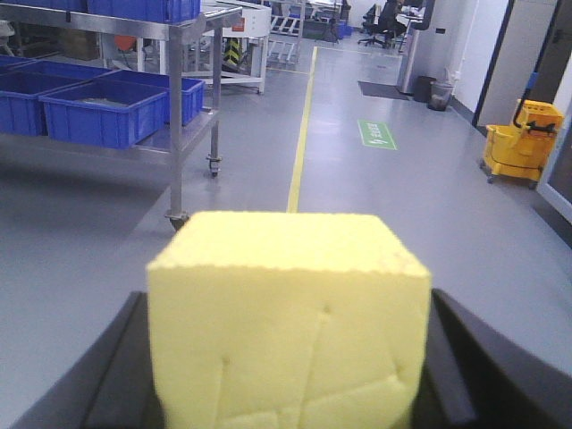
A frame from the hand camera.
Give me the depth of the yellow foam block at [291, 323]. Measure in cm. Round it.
8 centimeters.

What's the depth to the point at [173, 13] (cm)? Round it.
163 centimeters.

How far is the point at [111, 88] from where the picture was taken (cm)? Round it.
210 centimeters.

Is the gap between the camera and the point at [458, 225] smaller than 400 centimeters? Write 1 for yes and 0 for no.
1

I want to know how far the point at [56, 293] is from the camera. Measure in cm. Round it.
154 centimeters.

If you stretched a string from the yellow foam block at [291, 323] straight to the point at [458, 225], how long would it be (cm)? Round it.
240 centimeters.

